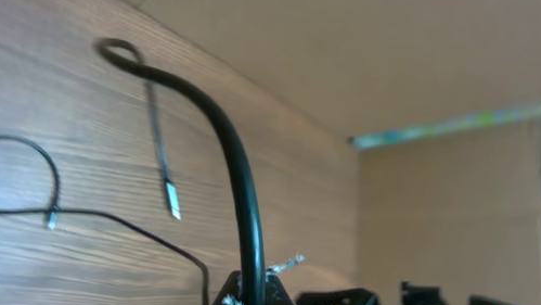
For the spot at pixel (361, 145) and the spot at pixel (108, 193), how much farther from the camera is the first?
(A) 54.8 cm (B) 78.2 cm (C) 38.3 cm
A

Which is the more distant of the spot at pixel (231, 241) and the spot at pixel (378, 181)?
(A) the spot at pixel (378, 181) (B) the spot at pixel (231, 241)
A

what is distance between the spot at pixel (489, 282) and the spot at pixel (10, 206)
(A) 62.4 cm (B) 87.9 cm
B

